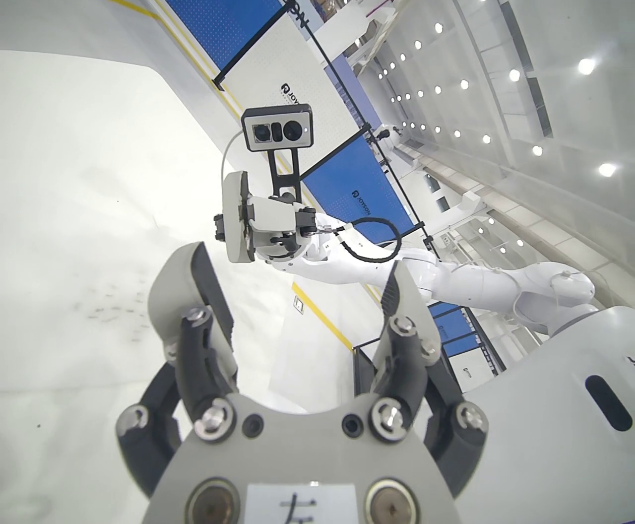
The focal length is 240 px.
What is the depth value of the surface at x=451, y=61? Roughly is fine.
Around 556 cm.
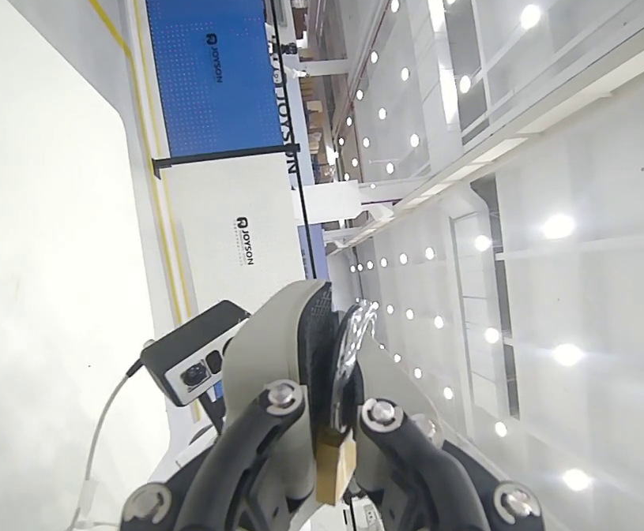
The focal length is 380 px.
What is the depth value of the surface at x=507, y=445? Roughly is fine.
Around 680 cm.
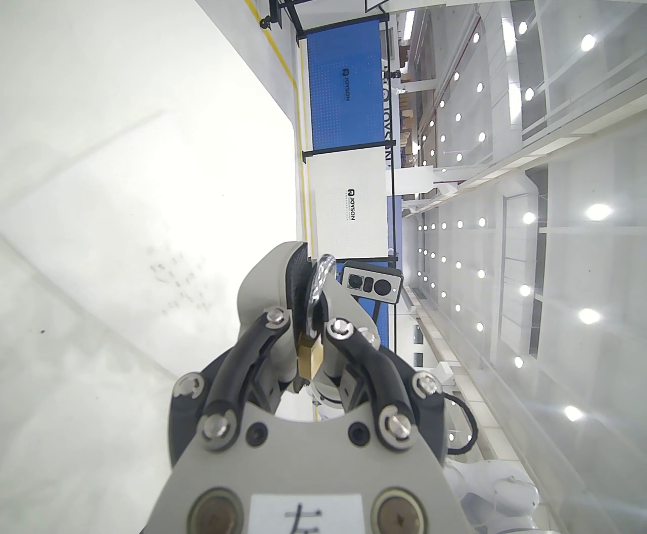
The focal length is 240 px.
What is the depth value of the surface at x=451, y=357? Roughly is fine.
Around 678 cm.
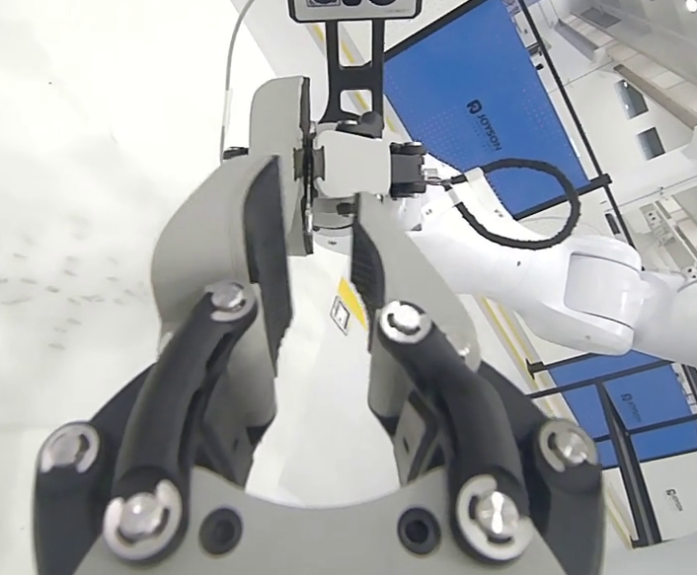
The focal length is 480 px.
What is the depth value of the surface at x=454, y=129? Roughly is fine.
Around 278 cm.
